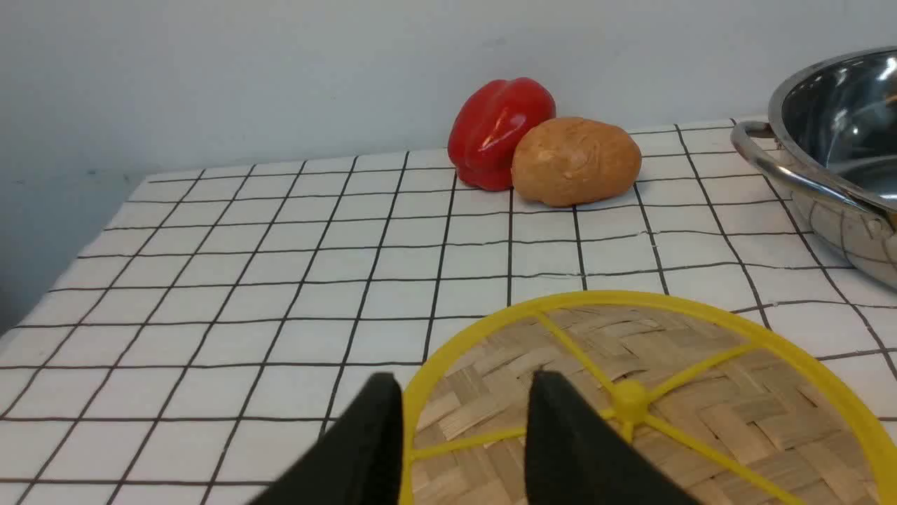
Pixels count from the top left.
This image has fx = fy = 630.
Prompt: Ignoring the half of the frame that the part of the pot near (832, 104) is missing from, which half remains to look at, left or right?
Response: right

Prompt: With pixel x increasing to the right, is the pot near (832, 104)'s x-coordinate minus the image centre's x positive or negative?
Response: positive

